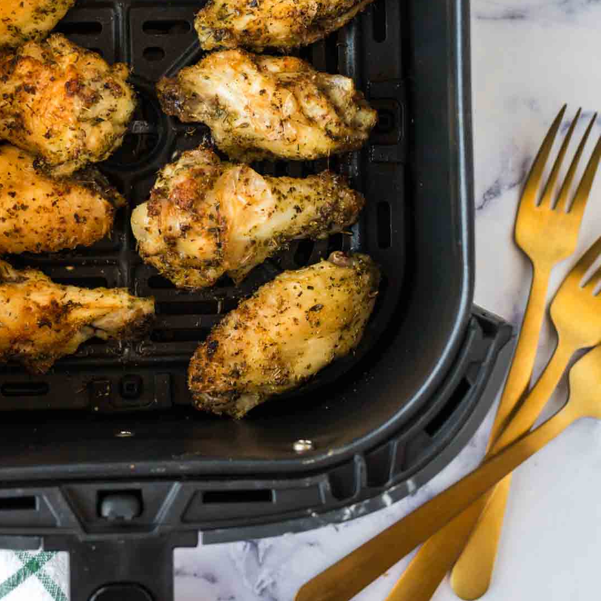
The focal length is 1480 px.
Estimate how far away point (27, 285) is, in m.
0.591
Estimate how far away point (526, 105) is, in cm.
63.7
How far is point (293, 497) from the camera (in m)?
0.524
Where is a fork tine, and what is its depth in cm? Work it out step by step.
Pixel: (541, 159)
Endpoints: (525, 201), (564, 104)
Apparent span = sqrt((564 - 525)**2 + (201 - 104)**2) = 105 px
Actual span ~ 4.4 cm
Depth = focal length * actual span / apparent span = 1480 * 4.4 / 105 = 62.0 cm
